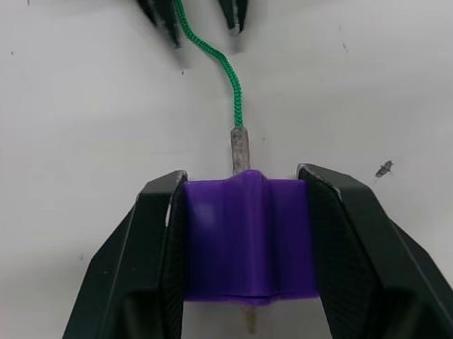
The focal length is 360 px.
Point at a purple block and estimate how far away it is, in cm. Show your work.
Position in the image: (249, 235)
Edge pixels: (251, 170), (251, 305)
Span in pixels = 305 - 170 = 135 px
Actual span: about 3.0 cm
Depth = focal length * actual span / span in pixels = 360 * 3.0 / 135 = 8.0 cm
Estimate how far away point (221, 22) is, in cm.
12.1
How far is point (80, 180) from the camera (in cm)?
10.7
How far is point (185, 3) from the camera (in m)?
0.12
